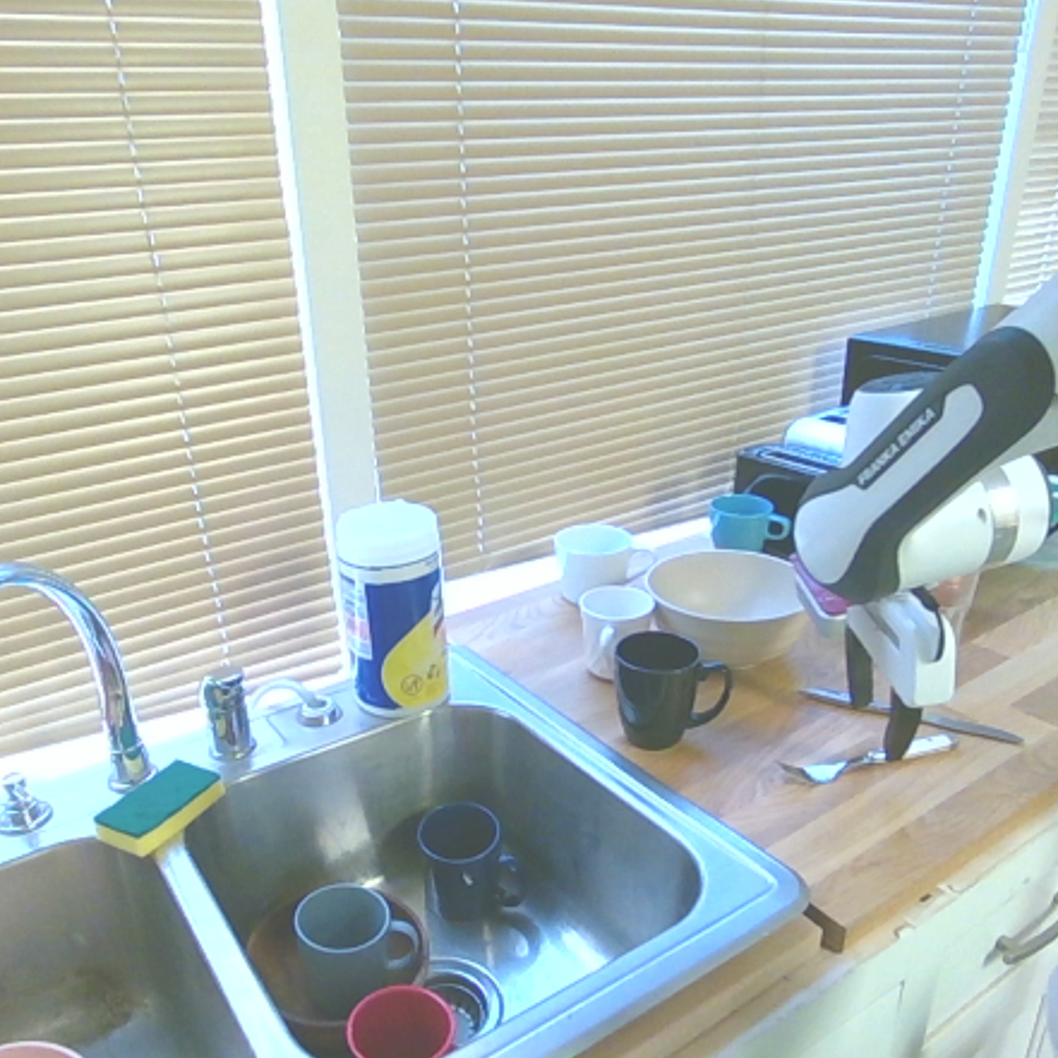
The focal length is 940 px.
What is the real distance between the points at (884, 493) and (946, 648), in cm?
21.1
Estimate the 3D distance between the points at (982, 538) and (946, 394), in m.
0.155
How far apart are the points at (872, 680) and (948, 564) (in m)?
0.293
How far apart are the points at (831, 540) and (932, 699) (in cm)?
20.4
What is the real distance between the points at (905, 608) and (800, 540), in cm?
15.3
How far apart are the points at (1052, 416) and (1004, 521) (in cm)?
16.6
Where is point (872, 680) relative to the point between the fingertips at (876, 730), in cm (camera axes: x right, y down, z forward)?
0.5, -4.6, 2.1
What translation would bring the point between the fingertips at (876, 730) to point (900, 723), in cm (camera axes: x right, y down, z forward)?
-1.3, -1.9, -7.4
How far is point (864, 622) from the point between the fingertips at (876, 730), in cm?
12.6
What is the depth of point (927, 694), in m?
0.760
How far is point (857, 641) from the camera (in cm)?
90.1
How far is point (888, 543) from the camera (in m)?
0.625
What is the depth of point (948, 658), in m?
0.748
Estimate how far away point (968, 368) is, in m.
0.530
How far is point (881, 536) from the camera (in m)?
0.621
